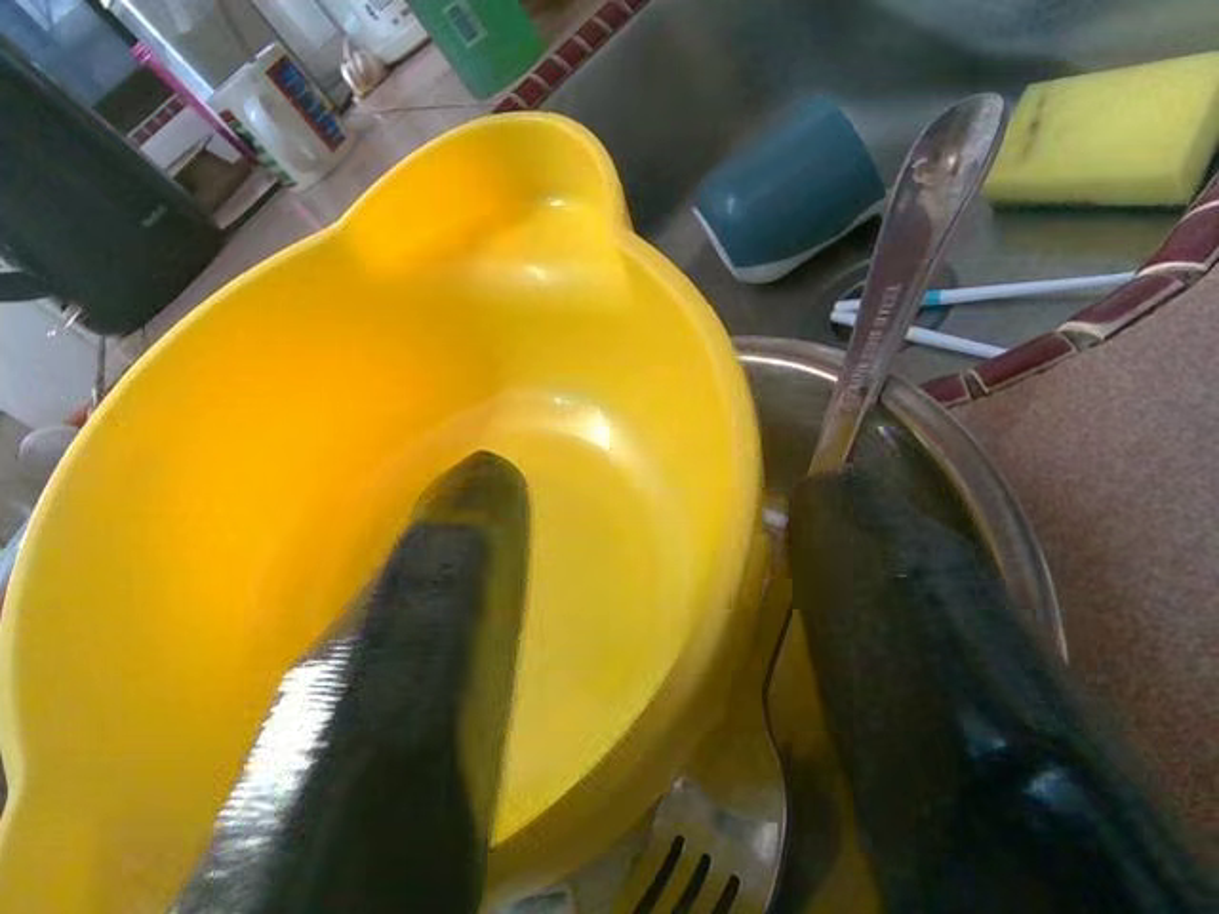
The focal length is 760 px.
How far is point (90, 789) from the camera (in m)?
0.114
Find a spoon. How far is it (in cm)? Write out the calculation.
Position in the image: (915, 246)
Endpoints: (822, 421), (981, 93)
Size in the image = sqrt((981 - 822)**2 + (421 - 93)**2) = 365 px
True size ~ 7.3 cm
Distance = focal length * true size / size in the image = 760 * 7.3 / 365 = 15.2 cm
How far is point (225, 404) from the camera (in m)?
0.148
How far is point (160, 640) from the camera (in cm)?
13.8
